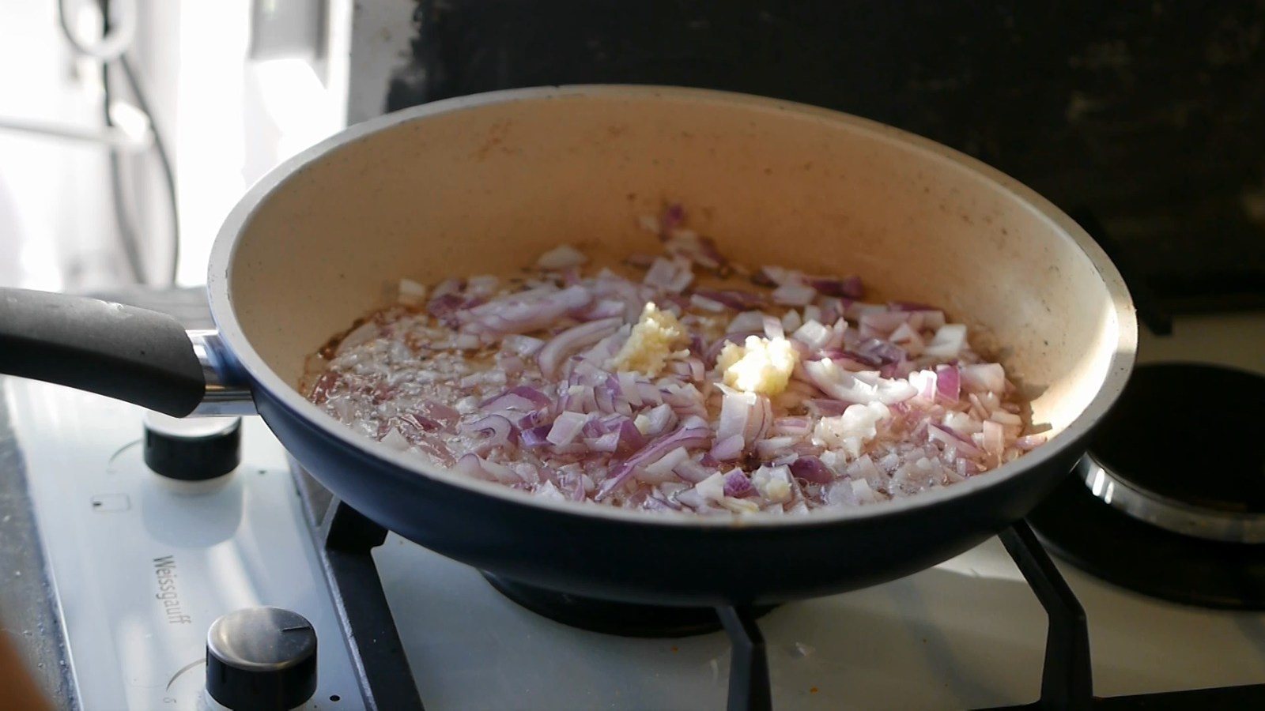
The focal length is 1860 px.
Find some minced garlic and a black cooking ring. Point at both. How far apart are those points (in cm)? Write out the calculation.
Minced garlic: at (649, 343), depth: about 54.4 cm
Black cooking ring: at (613, 612), depth: about 50.8 cm
Gap across the image: about 7.4 cm
Depth gap = 54.4 - 50.8 = 3.6 cm
Distance = sqrt(gap across the image^2 + depth gap^2) = sqrt(7.4^2 + 3.6^2) = 8.2 cm
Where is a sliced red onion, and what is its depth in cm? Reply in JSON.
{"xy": [524, 310], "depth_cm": 57.4}
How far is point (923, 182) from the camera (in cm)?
58.7
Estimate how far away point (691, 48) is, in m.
0.627
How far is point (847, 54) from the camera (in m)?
0.635
